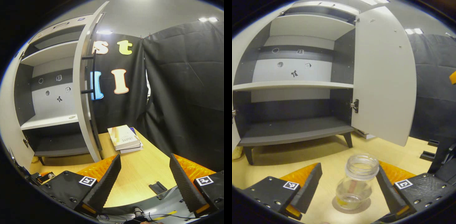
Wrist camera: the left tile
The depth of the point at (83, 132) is 0.245 m.
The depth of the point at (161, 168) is 0.463 m.
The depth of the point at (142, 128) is 1.207 m.
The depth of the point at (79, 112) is 0.228 m.
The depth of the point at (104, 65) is 0.927 m.
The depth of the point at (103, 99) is 0.990 m.
